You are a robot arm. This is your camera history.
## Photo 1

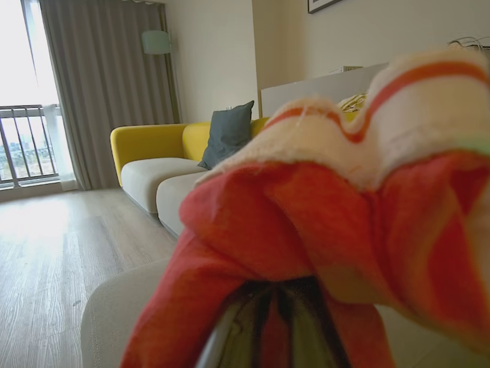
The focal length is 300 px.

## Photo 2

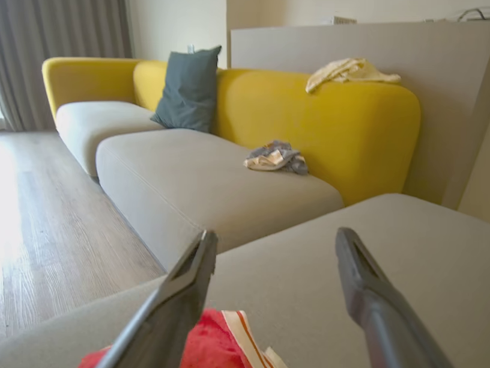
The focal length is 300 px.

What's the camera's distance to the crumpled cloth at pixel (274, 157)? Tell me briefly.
0.96 m from the camera.
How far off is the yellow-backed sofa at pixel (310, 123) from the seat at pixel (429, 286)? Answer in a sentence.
It's about 0.65 m.
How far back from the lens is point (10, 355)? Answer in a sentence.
I'd say 0.42 m.
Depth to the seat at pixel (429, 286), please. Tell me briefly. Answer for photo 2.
About 0.48 m.
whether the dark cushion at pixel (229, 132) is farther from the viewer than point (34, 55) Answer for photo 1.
No
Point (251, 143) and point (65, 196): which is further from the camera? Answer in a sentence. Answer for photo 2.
It would be point (65, 196).
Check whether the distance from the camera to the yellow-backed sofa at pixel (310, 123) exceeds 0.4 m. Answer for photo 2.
Yes
